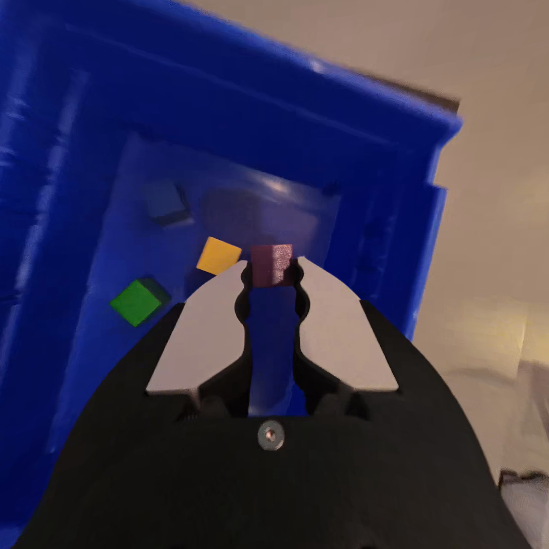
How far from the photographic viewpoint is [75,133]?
0.453ft

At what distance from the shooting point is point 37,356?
15.1cm

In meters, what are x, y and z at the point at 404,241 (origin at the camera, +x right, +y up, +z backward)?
(0.071, 0.018, -0.125)

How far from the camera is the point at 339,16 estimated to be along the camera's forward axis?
0.208 m

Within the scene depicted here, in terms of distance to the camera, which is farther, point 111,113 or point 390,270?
point 111,113

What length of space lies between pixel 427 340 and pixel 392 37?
0.956 feet

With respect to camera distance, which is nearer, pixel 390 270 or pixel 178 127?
pixel 390 270

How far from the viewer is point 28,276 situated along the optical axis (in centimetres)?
13.2

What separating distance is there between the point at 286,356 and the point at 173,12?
21.9 centimetres

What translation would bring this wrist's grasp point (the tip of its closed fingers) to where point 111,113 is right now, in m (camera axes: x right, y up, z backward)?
(-0.112, 0.105, -0.014)

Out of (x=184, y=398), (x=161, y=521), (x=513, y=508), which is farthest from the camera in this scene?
(x=513, y=508)

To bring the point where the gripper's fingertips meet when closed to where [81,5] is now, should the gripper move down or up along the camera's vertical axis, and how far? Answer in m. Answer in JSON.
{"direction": "up", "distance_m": 0.109}

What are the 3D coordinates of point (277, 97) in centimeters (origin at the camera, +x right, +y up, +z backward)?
(0.2, 9.4, -12.2)

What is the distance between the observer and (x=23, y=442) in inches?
6.20

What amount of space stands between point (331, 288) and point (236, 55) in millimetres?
114

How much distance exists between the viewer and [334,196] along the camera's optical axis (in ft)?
0.676

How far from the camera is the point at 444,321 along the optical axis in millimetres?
231

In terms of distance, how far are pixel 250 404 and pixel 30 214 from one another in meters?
0.199

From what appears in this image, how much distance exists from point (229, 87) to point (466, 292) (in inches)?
10.72

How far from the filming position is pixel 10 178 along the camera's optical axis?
0.364ft

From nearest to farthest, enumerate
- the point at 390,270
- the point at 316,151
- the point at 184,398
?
the point at 184,398 < the point at 390,270 < the point at 316,151

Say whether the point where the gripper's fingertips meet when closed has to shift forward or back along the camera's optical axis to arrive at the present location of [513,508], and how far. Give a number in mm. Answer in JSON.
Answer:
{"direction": "forward", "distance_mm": 141}

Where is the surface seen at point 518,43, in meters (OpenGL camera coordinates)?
(0.250, 0.236, -0.236)

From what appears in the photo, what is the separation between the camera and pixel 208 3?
7.54 inches

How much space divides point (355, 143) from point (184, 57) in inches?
3.95

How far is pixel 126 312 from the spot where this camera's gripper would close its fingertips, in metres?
0.108

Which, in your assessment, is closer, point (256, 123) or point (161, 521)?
point (161, 521)
